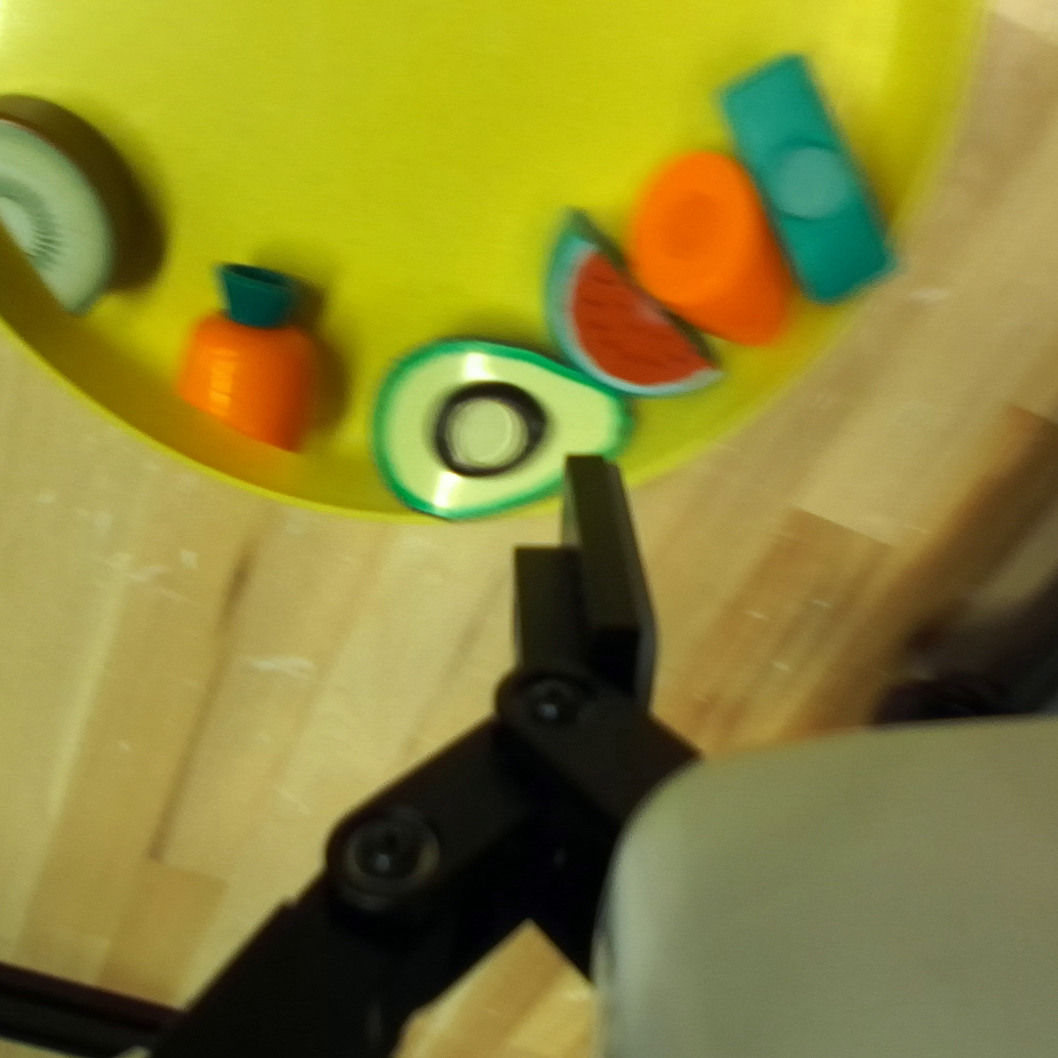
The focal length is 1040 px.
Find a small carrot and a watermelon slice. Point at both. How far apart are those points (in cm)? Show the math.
Small carrot: pixel (251, 374), depth: about 25.7 cm
Watermelon slice: pixel (624, 324), depth: about 25.7 cm
Gap across the image: about 9.3 cm
Depth gap = 25.7 - 25.7 = 0.0 cm
Distance = sqrt(gap across the image^2 + depth gap^2) = sqrt(9.3^2 + 0.0^2) = 9.3 cm
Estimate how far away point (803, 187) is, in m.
0.23
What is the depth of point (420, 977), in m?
0.09
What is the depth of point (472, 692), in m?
0.35
